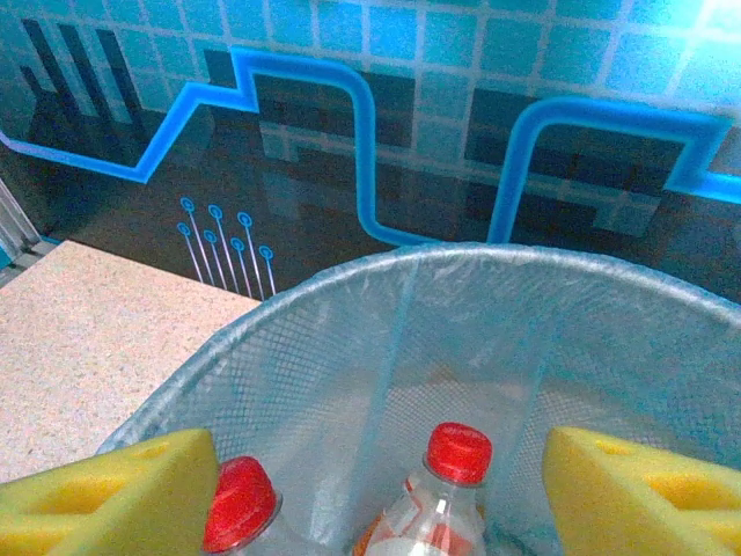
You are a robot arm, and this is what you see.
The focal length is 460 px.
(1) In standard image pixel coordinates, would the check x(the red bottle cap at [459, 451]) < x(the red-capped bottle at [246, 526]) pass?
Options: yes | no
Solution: no
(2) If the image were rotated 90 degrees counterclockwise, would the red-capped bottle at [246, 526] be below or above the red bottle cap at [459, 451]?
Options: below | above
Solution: below
